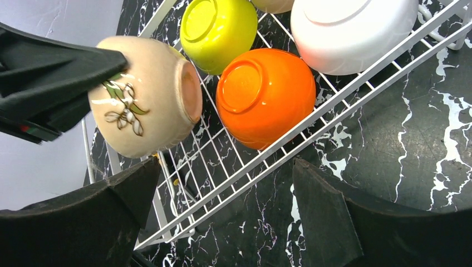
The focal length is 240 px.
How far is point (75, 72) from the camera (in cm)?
17.5
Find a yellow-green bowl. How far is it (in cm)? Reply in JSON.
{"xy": [219, 27], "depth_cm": 28.4}
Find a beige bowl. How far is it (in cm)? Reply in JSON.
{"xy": [146, 103], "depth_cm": 18.9}
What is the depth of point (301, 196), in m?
0.13
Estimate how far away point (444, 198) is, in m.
0.21
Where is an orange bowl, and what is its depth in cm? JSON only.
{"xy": [266, 89], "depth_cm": 22.8}
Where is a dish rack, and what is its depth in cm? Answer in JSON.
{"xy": [181, 175], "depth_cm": 41.5}
